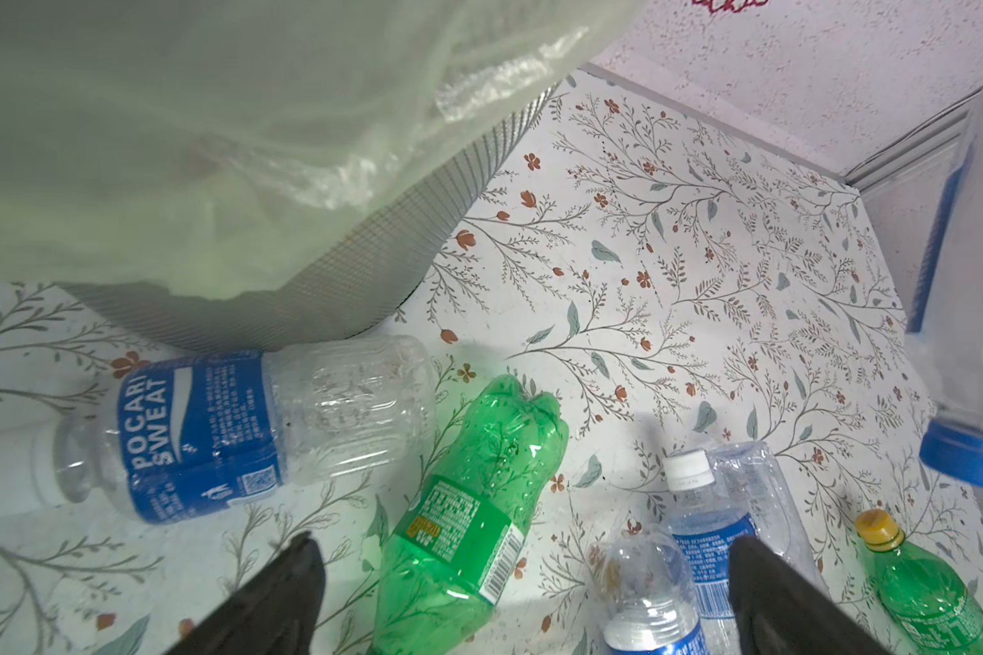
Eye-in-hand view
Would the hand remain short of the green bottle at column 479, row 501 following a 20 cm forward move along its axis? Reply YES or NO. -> NO
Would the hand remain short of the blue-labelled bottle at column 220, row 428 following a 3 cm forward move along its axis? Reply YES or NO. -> YES
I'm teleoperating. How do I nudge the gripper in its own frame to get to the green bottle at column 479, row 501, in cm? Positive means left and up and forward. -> (2.8, -7.8, 8.3)
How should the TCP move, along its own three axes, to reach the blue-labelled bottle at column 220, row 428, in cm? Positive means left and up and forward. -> (12.3, -2.3, 6.8)
